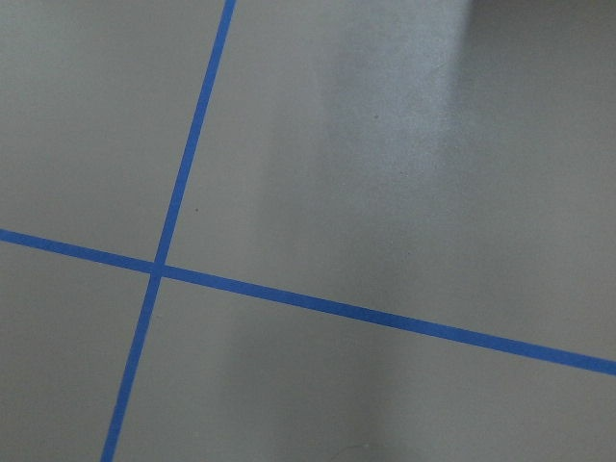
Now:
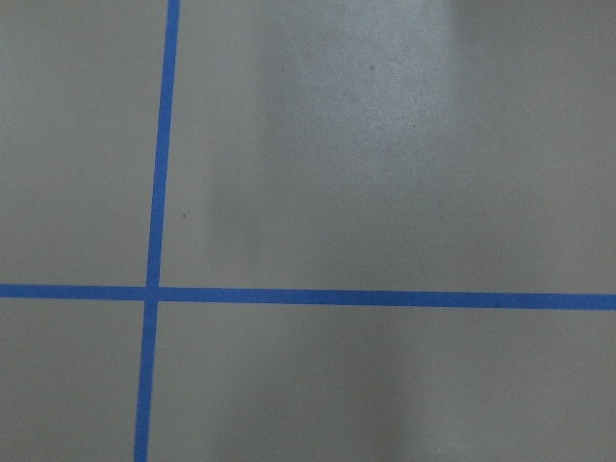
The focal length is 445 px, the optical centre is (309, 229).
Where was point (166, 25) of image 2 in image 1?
[213, 47]
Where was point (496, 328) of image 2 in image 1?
[434, 354]
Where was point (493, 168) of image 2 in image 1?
[459, 220]
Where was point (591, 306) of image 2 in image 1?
[517, 351]
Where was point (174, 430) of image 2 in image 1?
[154, 386]
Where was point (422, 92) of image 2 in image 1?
[413, 145]
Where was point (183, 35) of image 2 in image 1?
[225, 58]
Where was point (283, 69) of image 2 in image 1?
[302, 103]
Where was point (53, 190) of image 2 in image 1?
[93, 167]
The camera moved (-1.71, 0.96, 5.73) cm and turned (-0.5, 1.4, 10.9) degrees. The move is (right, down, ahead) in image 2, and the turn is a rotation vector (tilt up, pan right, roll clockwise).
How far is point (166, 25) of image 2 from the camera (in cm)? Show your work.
Match in image 1: (213, 47)
Lens distortion: small
With the camera's turn undone = (213, 47) rotated by (0.5, -1.4, -10.9) degrees = (168, 64)
Parallax in y = 64 - 25 = 39 px
Pixels from centre = 64 - 229 = -165 px
Depth = (focal length × move down - pixels from centre × move ahead) / parallax = (445 × 0.96 - (-165) × 5.73) / 39 = (427.2 - (-945.45)) / 39 = 1372.65 / 39 = 35.2 cm
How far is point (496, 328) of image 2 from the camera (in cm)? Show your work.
Match in image 1: (434, 354)
Lens distortion: small
With the camera's turn undone = (434, 354) rotated by (0.5, -1.4, -10.9) degrees = (443, 324)
Parallax in x = 443 - 496 = -53 px
Pixels from centre = 443 - 309 = 134 px
Depth = (focal length × move right - pixels from centre × move ahead) / parallax = (445 × (-1.71) - 134 × 5.73) / (-53) = (-760.95 - 767.82) / (-53) = -1528.77 / (-53) = 28.8 cm
